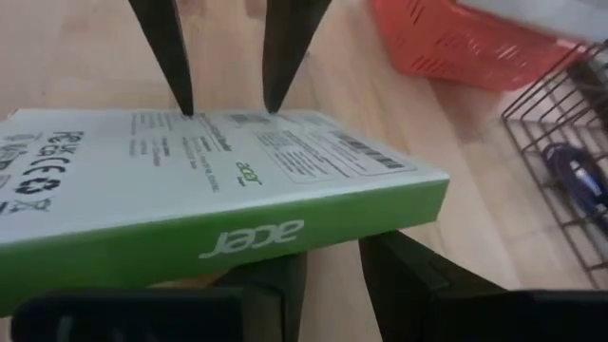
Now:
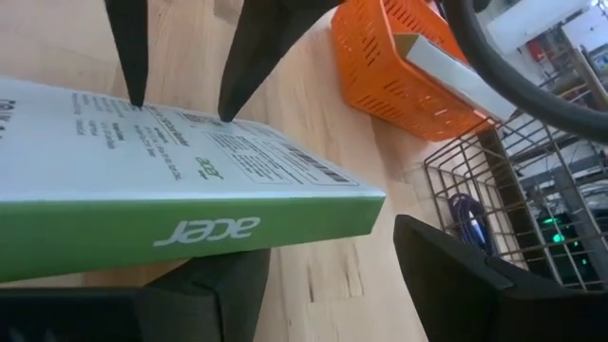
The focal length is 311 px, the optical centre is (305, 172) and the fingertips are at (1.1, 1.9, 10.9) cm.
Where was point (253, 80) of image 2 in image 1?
[292, 63]
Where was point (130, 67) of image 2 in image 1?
[173, 79]
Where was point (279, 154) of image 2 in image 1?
[326, 145]
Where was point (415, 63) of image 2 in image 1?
[469, 4]
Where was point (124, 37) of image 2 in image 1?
[161, 49]
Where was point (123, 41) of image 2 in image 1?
[161, 53]
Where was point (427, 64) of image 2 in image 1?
[484, 2]
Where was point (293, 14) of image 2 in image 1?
out of view
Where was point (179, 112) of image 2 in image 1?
[227, 114]
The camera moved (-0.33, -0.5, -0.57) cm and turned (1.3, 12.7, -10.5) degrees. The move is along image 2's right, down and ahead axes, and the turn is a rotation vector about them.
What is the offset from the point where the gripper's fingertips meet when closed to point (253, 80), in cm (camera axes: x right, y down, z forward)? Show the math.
Same point in image 1: (292, 63)
Lens distortion: small
Corrected for the turn = (292, 63) rotated by (-1.3, -12.7, 10.5) degrees = (242, 61)
Disparity in y = 61 - 80 = -19 px
Pixels from centre = 61 - 172 = -111 px
Depth = (focal length * move down - pixels from centre * move ahead) / disparity = (311 * (-0.5) - (-111) * (-0.57)) / (-19) = (-155.5 - 63.27) / (-19) = -218.77 / (-19) = 11.5 cm
Right of the camera = (x - centre x) * depth / focal length = (253 - 305) * 11.5 / 311 = -1.9 cm
Down from the camera = (y - centre y) * depth / focal length = (80 - 172) * 11.5 / 311 = -3.4 cm
From the fingertips = (right, down, depth) - fingertips = (-1.9, -3.4, 11.5) - (1.1, 1.9, 10.9) = (-3.0, -5.3, 0.6) cm
If I closed now, would that point be between the fingertips? no
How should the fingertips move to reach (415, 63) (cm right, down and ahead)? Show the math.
Same point in image 1: (469, 4)
Lens distortion: small
Corrected for the turn = (469, 4) rotated by (-1.3, -12.7, 10.5) degrees = (412, 51)
Disparity in y = 51 - 63 = -12 px
Pixels from centre = 51 - 172 = -121 px
Depth = (focal length * move down - pixels from centre * move ahead) / disparity = (311 * (-0.5) - (-121) * (-0.57)) / (-12) = (-155.5 - 68.97) / (-12) = -224.47 / (-12) = 18.7 cm
Right of the camera = (x - centre x) * depth / focal length = (415 - 305) * 18.7 / 311 = 6.6 cm
Down from the camera = (y - centre y) * depth / focal length = (63 - 172) * 18.7 / 311 = -6.6 cm
From the fingertips = (right, down, depth) - fingertips = (6.6, -6.6, 18.7) - (1.1, 1.9, 10.9) = (5.5, -8.5, 7.8) cm
If I closed now, would that point be between the fingertips? no
